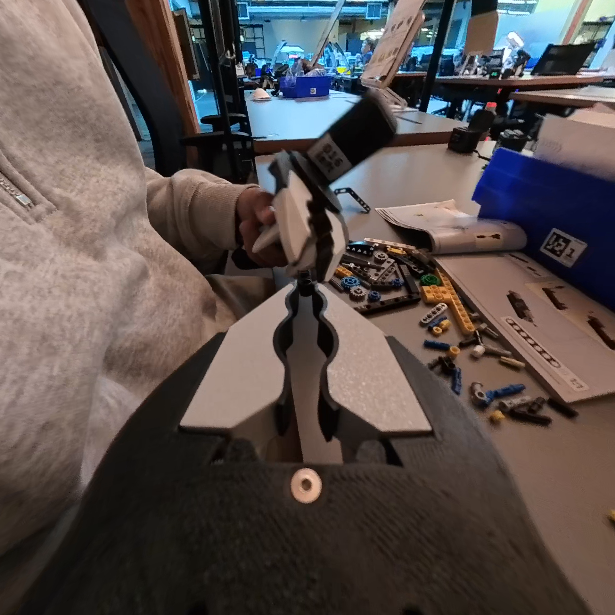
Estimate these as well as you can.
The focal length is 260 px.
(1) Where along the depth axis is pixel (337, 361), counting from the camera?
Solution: 8.3 centimetres
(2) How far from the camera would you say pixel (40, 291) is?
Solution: 10.6 centimetres
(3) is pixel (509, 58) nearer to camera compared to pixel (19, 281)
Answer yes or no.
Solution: no
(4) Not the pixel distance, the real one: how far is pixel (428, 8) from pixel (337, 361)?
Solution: 680.8 centimetres
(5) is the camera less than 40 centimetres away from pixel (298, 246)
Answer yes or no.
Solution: yes
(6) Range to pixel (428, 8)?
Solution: 428.2 centimetres
